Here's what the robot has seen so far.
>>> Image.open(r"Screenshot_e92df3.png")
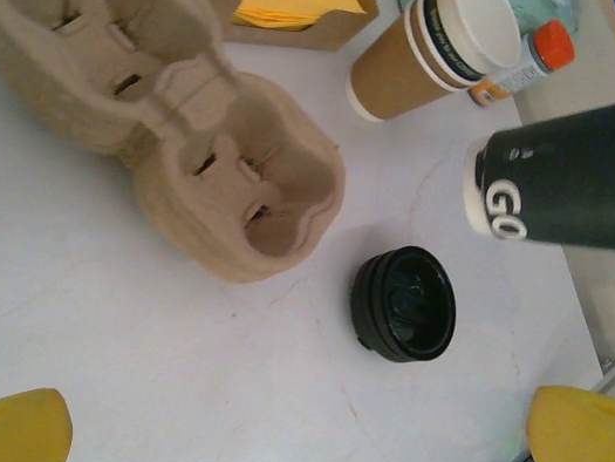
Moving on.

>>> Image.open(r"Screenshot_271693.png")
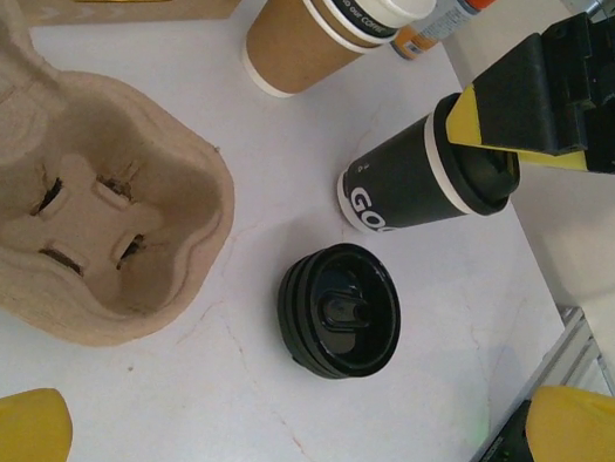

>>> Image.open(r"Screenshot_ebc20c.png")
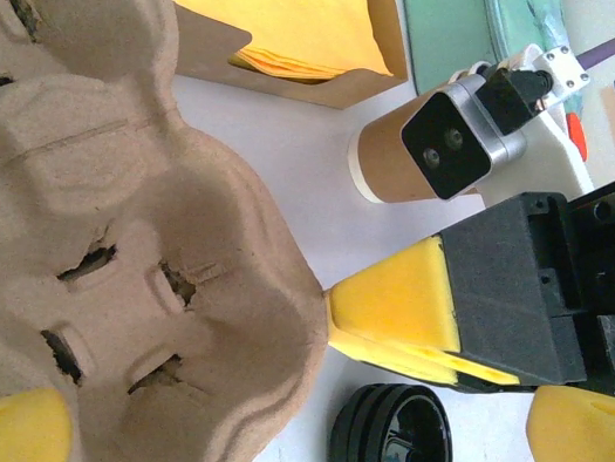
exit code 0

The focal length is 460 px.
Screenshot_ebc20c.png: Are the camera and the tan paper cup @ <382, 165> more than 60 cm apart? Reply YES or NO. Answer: NO.
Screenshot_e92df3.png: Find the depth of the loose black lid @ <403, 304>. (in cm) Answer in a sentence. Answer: The scene depth at the loose black lid @ <403, 304> is 37.5 cm.
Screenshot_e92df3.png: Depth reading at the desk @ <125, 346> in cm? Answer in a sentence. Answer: The desk @ <125, 346> has a depth from the camera of 26.7 cm.
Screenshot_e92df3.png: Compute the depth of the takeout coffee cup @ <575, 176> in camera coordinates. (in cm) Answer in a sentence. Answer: The camera sees the takeout coffee cup @ <575, 176> at a depth of 22.5 cm.
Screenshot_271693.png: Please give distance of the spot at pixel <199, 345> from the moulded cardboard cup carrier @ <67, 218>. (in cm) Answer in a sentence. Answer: Going straight from the spot at pixel <199, 345> to the moulded cardboard cup carrier @ <67, 218> covers 11.4 cm.
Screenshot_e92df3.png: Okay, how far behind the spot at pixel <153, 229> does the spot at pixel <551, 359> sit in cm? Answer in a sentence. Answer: The distance from the camera to the spot at pixel <551, 359> exceeds that to the spot at pixel <153, 229> by 25.1 cm.
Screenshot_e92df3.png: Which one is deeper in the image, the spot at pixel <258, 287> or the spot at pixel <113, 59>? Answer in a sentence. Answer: Looking at the spot at pixel <113, 59> and the spot at pixel <258, 287>, the one further back is the spot at pixel <258, 287>.
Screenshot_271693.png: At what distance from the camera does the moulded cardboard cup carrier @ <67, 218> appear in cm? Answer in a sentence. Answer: The camera sees the moulded cardboard cup carrier @ <67, 218> at a depth of 21.5 cm.
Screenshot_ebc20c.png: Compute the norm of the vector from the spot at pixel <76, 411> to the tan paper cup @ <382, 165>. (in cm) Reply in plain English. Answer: Straight-line distance, the spot at pixel <76, 411> to the tan paper cup @ <382, 165>: 26.5 cm.
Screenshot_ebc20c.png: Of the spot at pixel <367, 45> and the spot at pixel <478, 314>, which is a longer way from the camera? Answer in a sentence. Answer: Of the spot at pixel <367, 45> and the spot at pixel <478, 314>, the one farther from the camera is the spot at pixel <367, 45>.
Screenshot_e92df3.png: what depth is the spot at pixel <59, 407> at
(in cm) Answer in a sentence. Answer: The spot at pixel <59, 407> has a depth from the camera of 8.9 cm.
